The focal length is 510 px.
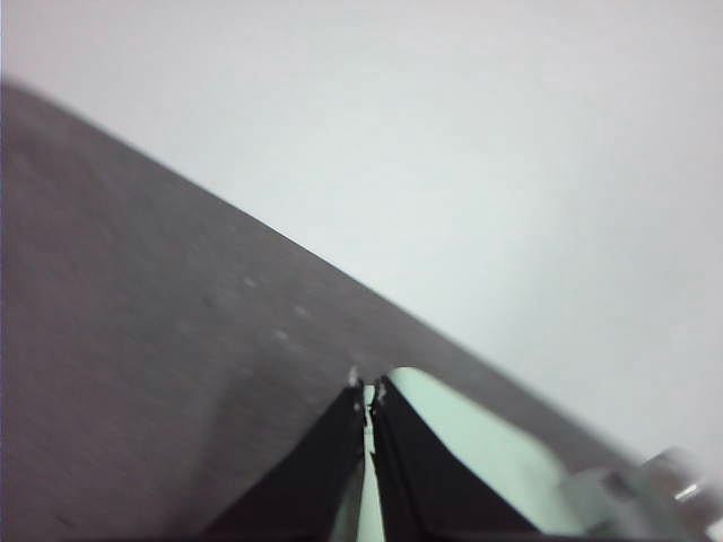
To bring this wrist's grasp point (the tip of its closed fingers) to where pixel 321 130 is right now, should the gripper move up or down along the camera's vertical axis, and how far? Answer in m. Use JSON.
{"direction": "up", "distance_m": 0.220}

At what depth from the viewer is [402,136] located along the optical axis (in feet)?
2.297

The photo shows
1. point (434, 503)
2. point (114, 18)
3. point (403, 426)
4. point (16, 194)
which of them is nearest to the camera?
point (434, 503)

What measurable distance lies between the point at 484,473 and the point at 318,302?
342 mm

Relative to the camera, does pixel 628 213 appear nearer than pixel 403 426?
No

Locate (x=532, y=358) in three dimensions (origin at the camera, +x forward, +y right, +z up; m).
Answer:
(0.852, 0.269, -0.144)

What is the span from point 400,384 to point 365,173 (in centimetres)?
41.5

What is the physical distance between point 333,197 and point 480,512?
0.672m

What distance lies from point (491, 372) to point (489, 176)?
0.306 metres

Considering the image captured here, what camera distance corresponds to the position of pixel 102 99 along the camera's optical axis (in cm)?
65.4

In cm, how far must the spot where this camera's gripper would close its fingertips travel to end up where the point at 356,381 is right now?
37.6

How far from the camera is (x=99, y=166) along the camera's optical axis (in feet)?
1.839

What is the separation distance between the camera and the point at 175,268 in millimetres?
480

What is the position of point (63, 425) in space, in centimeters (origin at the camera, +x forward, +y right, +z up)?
(27.7, -16.5, -8.3)

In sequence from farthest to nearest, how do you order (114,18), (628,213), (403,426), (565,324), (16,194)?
(565,324)
(628,213)
(114,18)
(16,194)
(403,426)

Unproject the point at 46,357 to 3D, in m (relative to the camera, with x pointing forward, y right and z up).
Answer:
(0.307, -0.193, -0.051)

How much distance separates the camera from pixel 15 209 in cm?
40.6

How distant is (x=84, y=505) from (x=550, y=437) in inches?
24.99

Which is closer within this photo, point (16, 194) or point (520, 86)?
point (16, 194)

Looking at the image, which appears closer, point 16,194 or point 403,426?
point 403,426

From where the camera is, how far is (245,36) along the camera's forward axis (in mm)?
641

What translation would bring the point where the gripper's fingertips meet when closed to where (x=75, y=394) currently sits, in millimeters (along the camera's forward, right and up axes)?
(175, -171, -41)

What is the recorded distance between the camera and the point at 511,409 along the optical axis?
724mm

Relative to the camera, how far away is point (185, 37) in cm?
63.6

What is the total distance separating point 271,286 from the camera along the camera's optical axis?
575 millimetres

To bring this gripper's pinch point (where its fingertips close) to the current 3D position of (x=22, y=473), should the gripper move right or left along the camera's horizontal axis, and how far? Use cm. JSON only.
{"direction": "left", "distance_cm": 16.6}

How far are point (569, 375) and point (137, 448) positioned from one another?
2.459 feet
